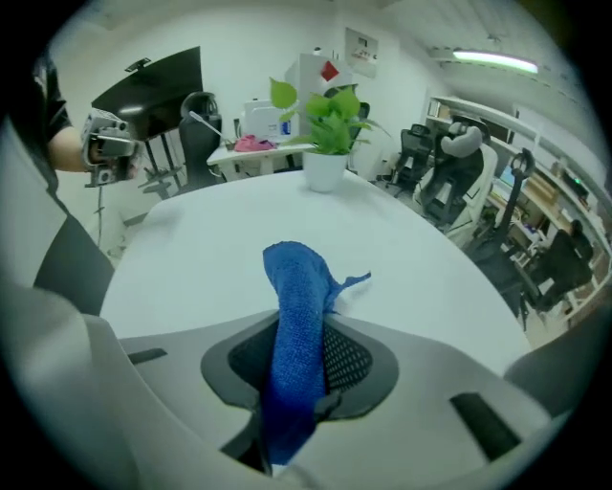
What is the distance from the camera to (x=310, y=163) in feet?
0.88

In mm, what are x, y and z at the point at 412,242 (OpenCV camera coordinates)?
(178, 4, 204)

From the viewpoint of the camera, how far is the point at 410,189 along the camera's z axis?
6.764 feet

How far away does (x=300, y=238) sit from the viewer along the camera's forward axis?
0.21 meters

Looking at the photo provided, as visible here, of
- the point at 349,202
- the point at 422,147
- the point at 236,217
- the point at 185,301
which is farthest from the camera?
the point at 422,147

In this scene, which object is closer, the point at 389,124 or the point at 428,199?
the point at 428,199

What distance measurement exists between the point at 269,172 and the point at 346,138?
0.71 metres

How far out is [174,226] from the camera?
0.22 m

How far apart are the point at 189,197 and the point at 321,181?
333 mm

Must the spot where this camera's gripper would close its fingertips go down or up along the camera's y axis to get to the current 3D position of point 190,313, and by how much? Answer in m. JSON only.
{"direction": "down", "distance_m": 0.024}

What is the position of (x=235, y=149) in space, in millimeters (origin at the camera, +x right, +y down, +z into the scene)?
(-366, -488, 661)

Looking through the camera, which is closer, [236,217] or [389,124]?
[236,217]

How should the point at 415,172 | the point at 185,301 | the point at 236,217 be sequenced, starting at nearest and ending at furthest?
the point at 185,301 → the point at 236,217 → the point at 415,172

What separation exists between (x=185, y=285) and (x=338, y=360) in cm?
18.1

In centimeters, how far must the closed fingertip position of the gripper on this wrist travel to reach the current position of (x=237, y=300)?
6.9

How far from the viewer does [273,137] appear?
0.71 metres

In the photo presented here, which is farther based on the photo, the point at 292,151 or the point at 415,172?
the point at 415,172

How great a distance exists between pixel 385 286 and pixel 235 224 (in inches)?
9.38

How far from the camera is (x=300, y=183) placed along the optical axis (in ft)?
1.16

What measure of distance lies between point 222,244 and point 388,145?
2.91 metres

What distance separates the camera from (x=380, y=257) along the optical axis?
0.597 feet

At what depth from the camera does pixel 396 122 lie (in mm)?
1729

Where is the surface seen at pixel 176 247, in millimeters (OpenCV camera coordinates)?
(-202, 11, 186)

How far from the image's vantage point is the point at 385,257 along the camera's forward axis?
18.2cm

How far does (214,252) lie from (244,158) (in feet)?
2.10

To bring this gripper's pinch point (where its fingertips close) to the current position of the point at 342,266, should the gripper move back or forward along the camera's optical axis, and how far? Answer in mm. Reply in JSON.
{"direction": "forward", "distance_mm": 66}

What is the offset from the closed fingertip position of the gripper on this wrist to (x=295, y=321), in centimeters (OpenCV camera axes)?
(0.2, -0.7, -3.0)
